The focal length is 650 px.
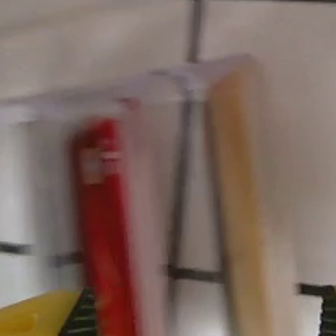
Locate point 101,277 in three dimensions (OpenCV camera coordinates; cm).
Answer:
(-1.9, 3.2, 19.5)

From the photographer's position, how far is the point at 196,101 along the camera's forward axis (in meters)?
0.230

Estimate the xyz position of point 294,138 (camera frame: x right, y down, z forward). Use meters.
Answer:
(0.044, -0.011, 0.222)

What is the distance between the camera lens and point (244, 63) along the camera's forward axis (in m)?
0.226

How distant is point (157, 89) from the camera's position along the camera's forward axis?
234mm

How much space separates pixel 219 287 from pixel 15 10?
0.130 m

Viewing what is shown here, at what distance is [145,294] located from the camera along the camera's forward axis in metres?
0.175

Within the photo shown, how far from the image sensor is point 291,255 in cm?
22.3

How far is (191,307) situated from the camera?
0.231m

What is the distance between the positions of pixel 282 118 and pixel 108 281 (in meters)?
0.082

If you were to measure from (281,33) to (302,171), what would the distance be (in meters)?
0.049

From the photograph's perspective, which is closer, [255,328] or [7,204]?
[255,328]

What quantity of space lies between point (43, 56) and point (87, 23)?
21 mm

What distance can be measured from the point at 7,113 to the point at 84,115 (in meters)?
0.032

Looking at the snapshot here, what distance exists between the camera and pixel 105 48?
0.785 feet

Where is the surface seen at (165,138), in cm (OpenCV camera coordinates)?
(-0.1, -1.1, 23.3)

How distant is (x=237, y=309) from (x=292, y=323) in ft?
0.063

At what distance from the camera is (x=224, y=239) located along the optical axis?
0.228 metres

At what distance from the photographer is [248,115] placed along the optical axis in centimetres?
22.6
